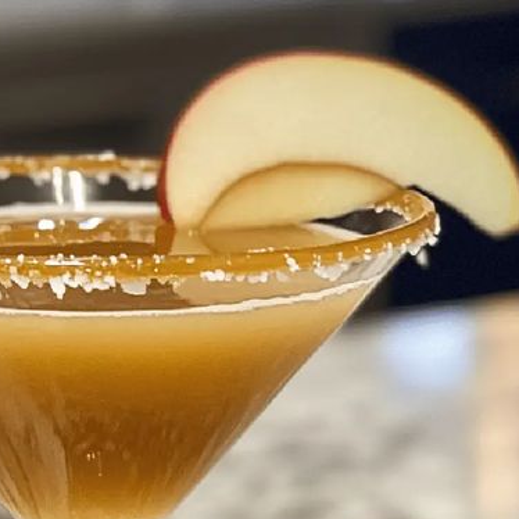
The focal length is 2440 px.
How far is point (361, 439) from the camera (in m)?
0.616
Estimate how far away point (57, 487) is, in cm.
41.5
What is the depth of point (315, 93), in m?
0.416
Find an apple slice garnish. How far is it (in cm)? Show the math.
Pixel: (336, 135)
Edge pixels: (175, 129), (511, 154)
Size in pixels = sqrt((511 - 175)^2 + (154 - 129)^2) = 337 px
True size ≈ 5.8 cm
Depth = focal length * true size / size in pixels = 2440 * 5.8 / 337 = 42.0 cm
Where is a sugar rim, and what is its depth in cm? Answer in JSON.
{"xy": [47, 264], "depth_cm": 37.0}
